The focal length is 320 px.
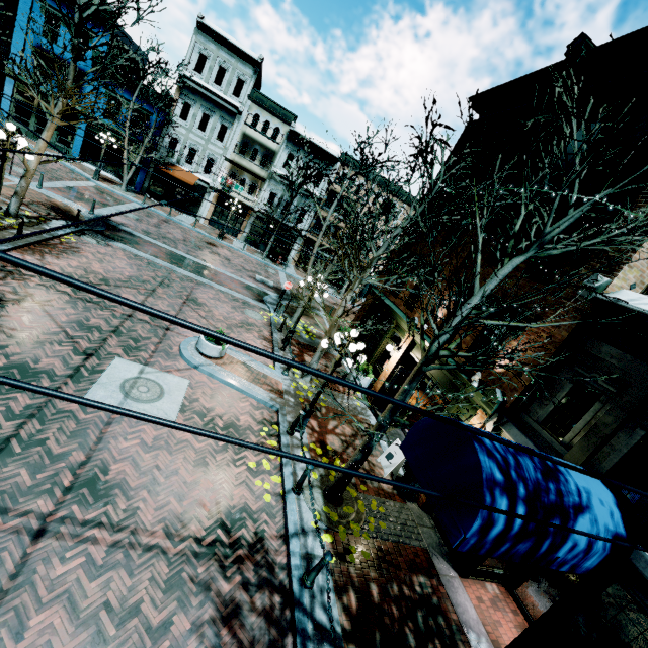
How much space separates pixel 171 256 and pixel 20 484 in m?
15.2

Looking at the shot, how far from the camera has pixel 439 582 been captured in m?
7.68

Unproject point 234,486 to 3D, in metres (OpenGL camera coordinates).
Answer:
(-2.04, -3.69, -7.36)

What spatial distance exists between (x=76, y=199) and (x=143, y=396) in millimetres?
17288

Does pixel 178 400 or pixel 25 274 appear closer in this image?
pixel 178 400

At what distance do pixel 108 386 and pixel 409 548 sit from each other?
8.55 metres

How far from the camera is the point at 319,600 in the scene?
5.95m

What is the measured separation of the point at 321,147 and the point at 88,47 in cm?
2134

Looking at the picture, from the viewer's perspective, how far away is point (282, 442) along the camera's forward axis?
9195 millimetres

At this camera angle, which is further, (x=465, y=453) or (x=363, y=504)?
(x=363, y=504)

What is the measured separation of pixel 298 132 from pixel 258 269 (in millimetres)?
13289

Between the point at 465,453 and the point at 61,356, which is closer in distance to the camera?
the point at 465,453

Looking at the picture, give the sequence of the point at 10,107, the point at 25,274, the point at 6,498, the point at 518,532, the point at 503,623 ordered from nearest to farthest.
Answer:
1. the point at 518,532
2. the point at 6,498
3. the point at 503,623
4. the point at 25,274
5. the point at 10,107

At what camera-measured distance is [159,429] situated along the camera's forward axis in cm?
771

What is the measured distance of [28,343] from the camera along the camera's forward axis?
805 cm

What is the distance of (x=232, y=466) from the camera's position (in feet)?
25.7

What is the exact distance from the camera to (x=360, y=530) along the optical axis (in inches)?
309

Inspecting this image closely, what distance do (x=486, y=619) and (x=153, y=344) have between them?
11505 millimetres

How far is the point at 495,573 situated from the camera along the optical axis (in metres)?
8.39

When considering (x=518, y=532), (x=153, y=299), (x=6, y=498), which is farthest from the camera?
(x=153, y=299)

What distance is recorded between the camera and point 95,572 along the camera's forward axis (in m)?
4.88

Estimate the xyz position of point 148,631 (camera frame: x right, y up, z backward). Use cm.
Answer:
(-249, -436, -460)

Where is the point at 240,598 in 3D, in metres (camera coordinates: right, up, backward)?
(-1.42, -4.66, -5.50)
